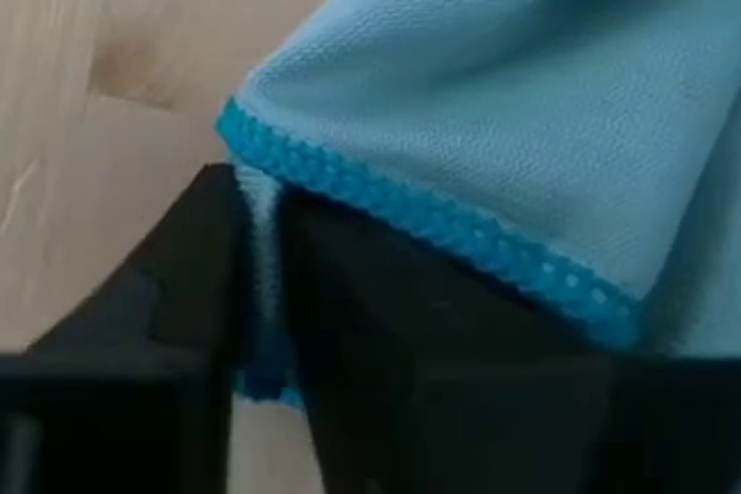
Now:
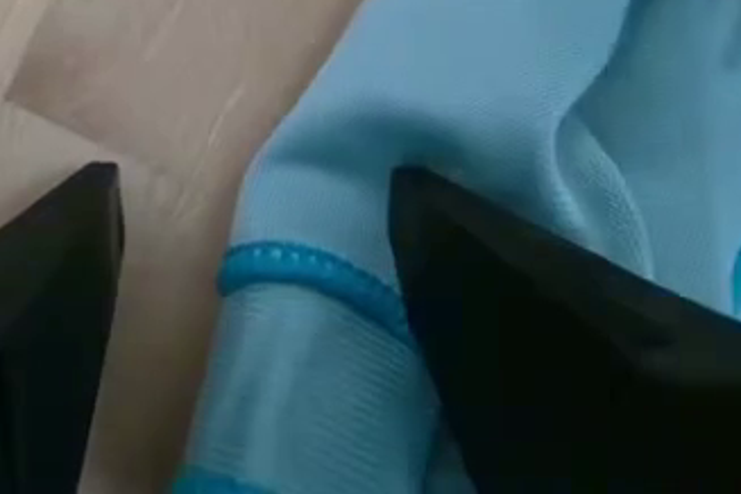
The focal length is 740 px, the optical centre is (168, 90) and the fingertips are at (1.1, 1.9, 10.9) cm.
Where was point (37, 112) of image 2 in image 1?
[114, 95]
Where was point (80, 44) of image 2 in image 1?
[146, 26]
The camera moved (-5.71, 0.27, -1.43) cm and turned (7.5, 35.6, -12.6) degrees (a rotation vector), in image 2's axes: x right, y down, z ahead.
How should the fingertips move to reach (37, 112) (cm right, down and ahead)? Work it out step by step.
Same point in image 1: (114, 95)
Lens distortion: small
Corrected for the turn = (114, 95) rotated by (-7.5, -35.6, 12.6) degrees = (-460, 133)
Parallax in x = -460 − 37 = -497 px
Pixels from centre = -460 − 168 = -628 px
Depth = (focal length × move right − pixels from centre × move ahead) / parallax = (740 × (-5.71) − (-628) × (-1.43)) / (-497) = (-4225.4 − 898.04) / (-497) = -5123.44 / (-497) = 10.3 cm
Right of the camera = (x − centre x) × depth / focal length = (37 − 168) × 10.3 / 740 = -1.8 cm
Down from the camera = (y − centre y) × depth / focal length = (112 − 90) × 10.3 / 740 = 0.3 cm
Offset = (right, down, depth) − fingertips = (-1.8, 0.3, 10.3) − (1.1, 1.9, 10.9) = (-2.9, -1.6, -0.6) cm
Is that point where the fingertips would close? maybe
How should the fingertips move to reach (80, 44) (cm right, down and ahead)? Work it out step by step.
Same point in image 1: (146, 26)
Lens distortion: small
Corrected for the turn = (146, 26) rotated by (-7.5, -35.6, 12.6) degrees = (-382, 57)
Parallax in x = -382 − 80 = -462 px
Pixels from centre = -382 − 168 = -550 px
Depth = (focal length × move right − pixels from centre × move ahead) / parallax = (740 × (-5.71) − (-550) × (-1.43)) / (-462) = (-4225.4 − 786.5) / (-462) = -5011.9 / (-462) = 10.8 cm
Right of the camera = (x − centre x) × depth / focal length = (80 − 168) × 10.8 / 740 = -1.3 cm
Down from the camera = (y − centre y) × depth / focal length = (44 − 90) × 10.8 / 740 = -0.7 cm
Offset = (right, down, depth) − fingertips = (-1.3, -0.7, 10.8) − (1.1, 1.9, 10.9) = (-2.4, -2.6, -0.1) cm
Is that point where the fingertips would close? no
